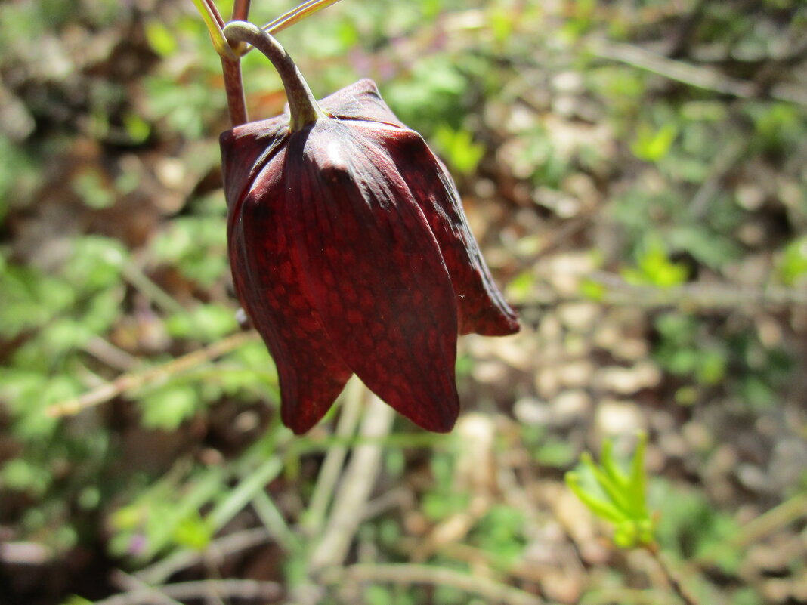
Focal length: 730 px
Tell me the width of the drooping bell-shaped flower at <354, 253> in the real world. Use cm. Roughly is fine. Looks like 2 cm.
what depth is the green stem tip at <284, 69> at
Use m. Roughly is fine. Approximately 0.07 m.
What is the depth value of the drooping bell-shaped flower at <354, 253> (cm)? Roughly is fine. 7 cm.
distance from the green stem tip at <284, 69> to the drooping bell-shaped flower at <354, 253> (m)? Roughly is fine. Looks like 0.02 m.
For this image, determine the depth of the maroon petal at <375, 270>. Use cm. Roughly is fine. Estimated at 7 cm.
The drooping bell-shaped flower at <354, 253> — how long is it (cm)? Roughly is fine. 4 cm or so.
